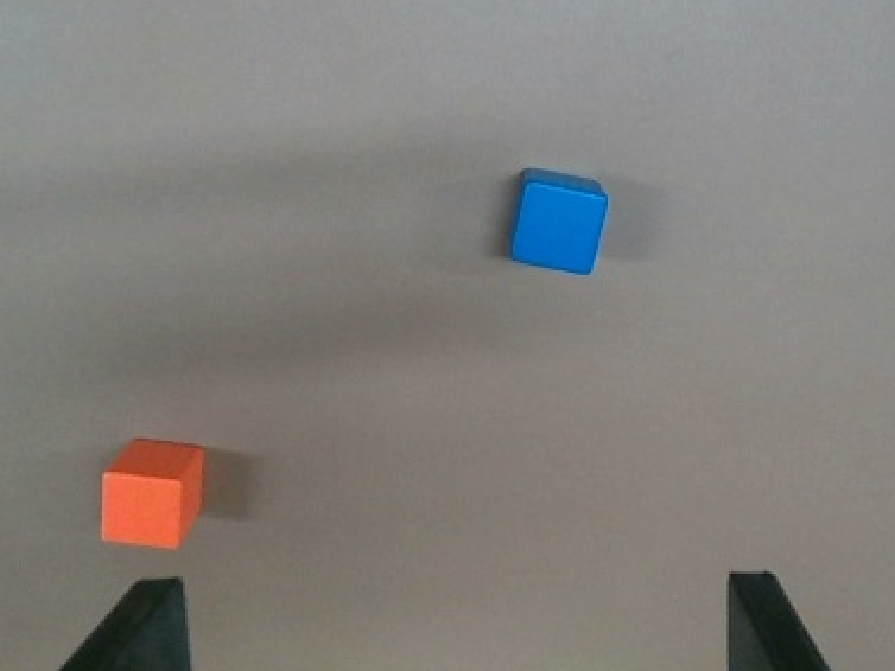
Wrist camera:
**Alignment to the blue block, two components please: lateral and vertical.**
Needs 4.1 cm right and 4.2 cm up to point at the blue block.

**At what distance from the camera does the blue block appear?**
53.8 cm.

